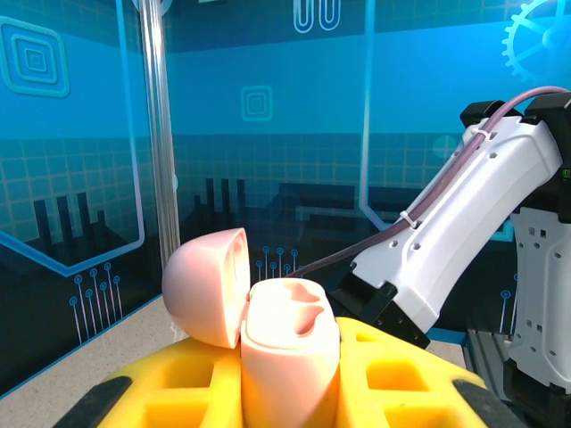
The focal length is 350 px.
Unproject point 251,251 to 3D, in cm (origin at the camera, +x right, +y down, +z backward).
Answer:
(-8.5, 9.6, -86.6)

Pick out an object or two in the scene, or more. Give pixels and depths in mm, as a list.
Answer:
- open pink case [285, 343]: 63 mm

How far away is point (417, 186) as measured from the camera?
0.70 meters

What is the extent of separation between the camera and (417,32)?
638mm

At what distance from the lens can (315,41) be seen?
2.301ft

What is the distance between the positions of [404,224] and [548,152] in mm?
123

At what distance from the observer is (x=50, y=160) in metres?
0.62

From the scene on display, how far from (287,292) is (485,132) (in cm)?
25.7

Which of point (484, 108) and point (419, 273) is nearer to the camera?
point (419, 273)

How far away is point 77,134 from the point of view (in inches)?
26.33

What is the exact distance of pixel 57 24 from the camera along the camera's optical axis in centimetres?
61.9

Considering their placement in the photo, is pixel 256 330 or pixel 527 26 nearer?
pixel 256 330

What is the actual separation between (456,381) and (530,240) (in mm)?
342

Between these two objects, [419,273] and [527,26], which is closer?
[419,273]

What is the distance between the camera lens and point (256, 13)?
0.73 metres

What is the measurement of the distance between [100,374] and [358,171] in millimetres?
617

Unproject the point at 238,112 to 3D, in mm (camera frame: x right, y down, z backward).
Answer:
(-107, -230, -794)

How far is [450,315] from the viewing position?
730 millimetres
